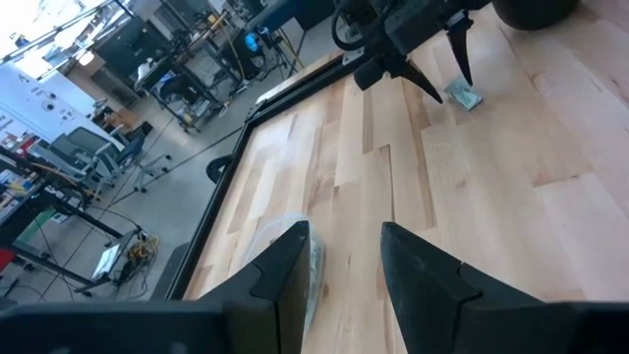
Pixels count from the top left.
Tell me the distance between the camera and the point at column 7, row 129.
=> Approximately 12.7ft
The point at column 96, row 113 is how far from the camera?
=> Approximately 15.1ft
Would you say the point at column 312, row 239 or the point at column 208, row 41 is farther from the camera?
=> The point at column 208, row 41
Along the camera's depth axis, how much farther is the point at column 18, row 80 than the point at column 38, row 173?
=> Approximately 2.5ft
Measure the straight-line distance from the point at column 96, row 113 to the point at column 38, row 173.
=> Approximately 5.4ft
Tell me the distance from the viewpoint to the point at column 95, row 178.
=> Approximately 13.9ft
